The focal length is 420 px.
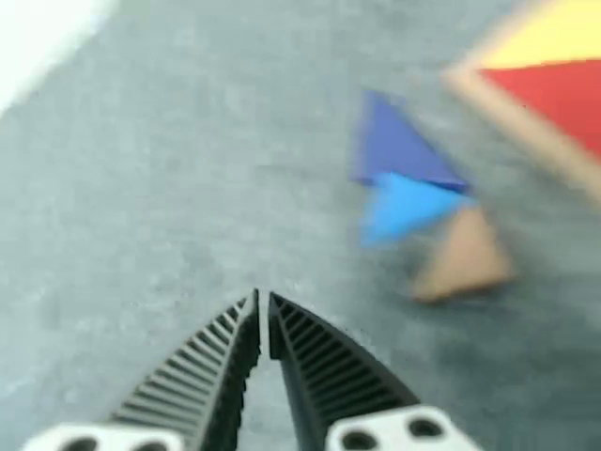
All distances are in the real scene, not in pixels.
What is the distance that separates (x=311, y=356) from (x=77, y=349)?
182 mm

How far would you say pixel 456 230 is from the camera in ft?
0.535

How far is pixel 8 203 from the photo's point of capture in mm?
288

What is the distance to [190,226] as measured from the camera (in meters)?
0.217

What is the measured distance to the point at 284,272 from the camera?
188 mm

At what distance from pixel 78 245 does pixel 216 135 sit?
0.348 feet

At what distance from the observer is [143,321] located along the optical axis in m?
0.214

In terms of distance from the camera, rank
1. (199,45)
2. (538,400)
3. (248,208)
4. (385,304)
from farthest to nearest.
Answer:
(199,45)
(248,208)
(385,304)
(538,400)

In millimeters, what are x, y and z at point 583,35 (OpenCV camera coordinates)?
(106, -74, 158)

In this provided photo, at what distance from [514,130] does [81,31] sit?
295 mm

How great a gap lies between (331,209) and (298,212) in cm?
1.6

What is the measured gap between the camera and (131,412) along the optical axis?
7.9 centimetres

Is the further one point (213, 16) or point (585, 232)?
point (213, 16)

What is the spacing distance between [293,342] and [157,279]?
0.135m

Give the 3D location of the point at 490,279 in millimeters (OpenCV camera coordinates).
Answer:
(69, 17, 154)

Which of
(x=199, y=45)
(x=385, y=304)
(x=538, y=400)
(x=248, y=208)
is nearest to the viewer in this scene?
(x=538, y=400)

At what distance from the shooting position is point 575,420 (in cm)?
13.1

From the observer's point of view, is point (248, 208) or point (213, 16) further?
point (213, 16)

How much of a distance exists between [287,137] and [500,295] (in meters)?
0.117

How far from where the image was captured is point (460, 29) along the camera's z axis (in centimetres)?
18.2

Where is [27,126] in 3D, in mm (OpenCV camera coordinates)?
(-194, -75, 302)

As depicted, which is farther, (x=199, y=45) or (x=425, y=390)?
(x=199, y=45)

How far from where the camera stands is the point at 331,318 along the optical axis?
17.5 centimetres
